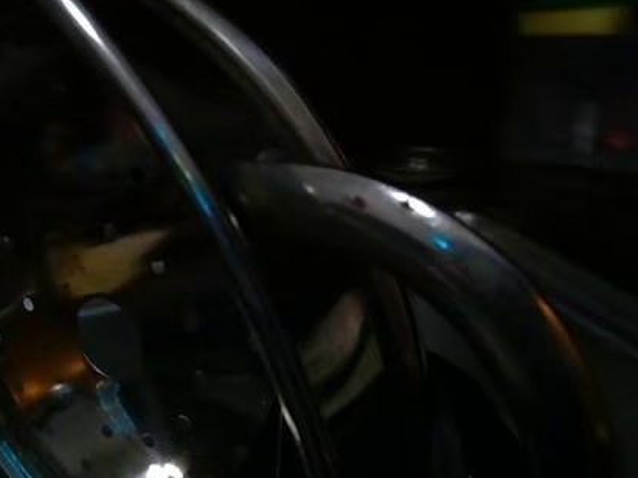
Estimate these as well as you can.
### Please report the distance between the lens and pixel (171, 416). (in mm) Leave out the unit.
147

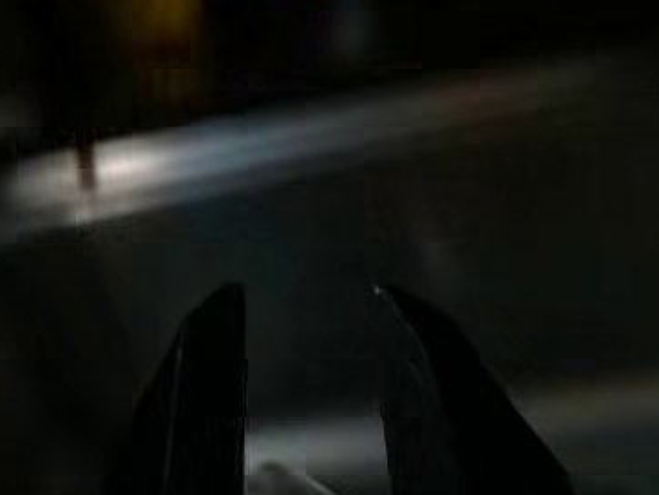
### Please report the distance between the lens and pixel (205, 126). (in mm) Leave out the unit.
390

